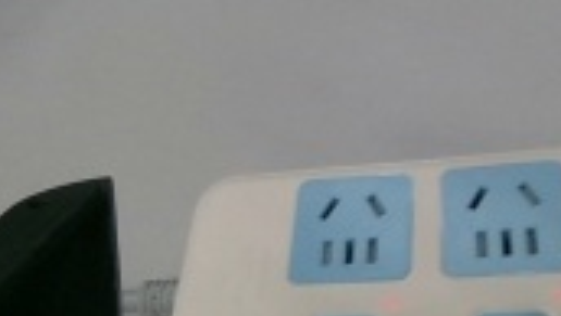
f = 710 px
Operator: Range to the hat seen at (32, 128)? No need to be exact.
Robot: No hat in view
Operator: Judge whether the spot at (14, 258) lies more than 10 cm away from the camera.
Robot: No
Operator: Please report the distance between the lens and the power strip seen at (481, 272). No need to be exact.
Robot: 18 cm
Operator: distance from the spot at (70, 174) to the spot at (135, 301)? No need to be exact.
Robot: 9 cm
